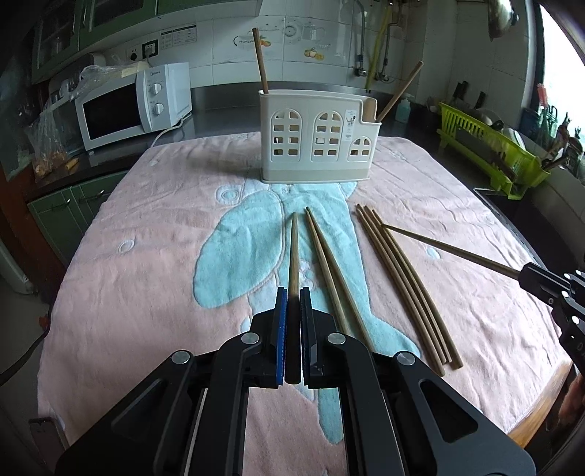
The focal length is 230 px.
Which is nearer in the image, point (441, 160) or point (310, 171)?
point (310, 171)

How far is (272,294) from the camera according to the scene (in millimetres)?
211

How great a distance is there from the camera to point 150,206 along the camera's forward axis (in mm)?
299

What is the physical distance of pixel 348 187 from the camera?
36.3 centimetres

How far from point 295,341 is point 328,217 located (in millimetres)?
222

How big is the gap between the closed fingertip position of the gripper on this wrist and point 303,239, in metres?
0.140

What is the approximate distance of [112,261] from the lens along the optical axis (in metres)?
0.215

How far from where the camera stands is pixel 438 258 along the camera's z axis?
25.6 cm

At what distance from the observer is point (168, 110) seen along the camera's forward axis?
1.931 ft

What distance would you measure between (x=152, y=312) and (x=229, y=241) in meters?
0.120

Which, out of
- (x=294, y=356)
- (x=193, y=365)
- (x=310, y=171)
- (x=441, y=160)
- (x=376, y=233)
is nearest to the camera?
(x=193, y=365)

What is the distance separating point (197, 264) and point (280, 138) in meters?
0.212

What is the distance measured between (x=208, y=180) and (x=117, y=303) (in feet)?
0.808

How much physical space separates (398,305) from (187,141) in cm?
59.7

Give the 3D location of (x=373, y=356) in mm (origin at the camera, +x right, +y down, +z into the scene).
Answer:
(30, 46, 74)

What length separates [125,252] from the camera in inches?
8.97

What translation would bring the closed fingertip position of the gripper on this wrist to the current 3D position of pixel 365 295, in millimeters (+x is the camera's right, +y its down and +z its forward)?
(72, 25, 85)

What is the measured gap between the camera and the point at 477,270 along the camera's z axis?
240 millimetres

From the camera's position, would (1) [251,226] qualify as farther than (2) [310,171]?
No

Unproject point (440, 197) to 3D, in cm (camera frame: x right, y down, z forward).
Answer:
(28.5, -7.7, 37.0)

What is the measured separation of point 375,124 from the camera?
31.5cm

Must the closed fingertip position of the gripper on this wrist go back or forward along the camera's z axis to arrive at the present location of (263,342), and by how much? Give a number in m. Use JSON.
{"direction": "back", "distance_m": 0.049}

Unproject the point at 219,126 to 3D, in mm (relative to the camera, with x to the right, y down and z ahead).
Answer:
(-246, -359, 646)

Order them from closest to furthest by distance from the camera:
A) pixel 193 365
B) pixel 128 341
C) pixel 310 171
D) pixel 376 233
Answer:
pixel 193 365
pixel 128 341
pixel 376 233
pixel 310 171

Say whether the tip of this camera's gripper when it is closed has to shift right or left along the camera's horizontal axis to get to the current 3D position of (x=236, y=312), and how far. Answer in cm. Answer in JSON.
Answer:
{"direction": "left", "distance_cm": 5.3}

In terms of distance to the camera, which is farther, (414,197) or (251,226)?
(414,197)

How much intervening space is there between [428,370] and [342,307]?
14.8 cm
